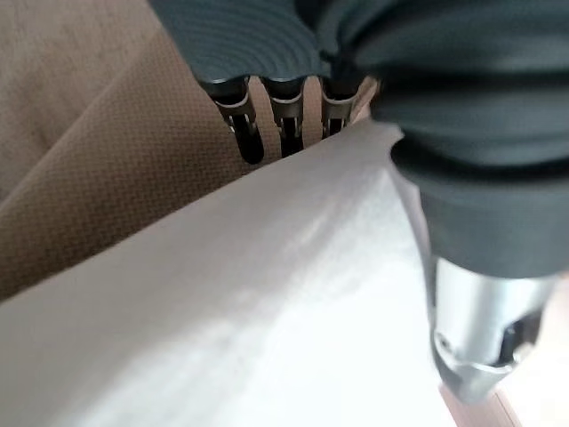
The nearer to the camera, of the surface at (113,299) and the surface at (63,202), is the surface at (113,299).
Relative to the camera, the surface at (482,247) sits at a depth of 0.072 m.
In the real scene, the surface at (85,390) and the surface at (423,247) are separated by 0.133 m, point to point.
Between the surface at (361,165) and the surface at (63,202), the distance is 0.129 m.
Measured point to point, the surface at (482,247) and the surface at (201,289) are 0.086 m apart.
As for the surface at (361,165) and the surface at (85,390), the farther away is the surface at (361,165).
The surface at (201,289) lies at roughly 0.097 m from the camera.
